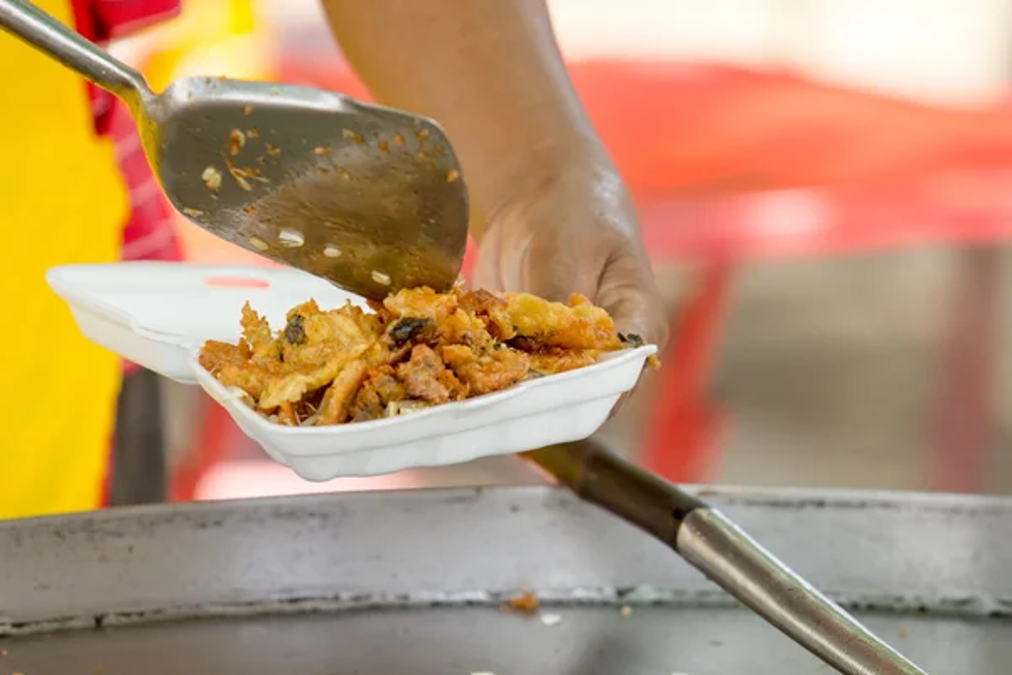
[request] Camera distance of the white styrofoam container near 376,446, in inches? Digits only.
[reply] 26.8
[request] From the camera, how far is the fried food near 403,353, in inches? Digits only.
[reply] 27.7
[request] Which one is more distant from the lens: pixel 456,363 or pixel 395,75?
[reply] pixel 395,75
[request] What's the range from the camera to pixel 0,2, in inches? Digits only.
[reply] 25.1
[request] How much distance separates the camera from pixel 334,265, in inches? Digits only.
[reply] 28.3
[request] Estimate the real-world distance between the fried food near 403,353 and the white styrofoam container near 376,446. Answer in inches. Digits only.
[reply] 1.7
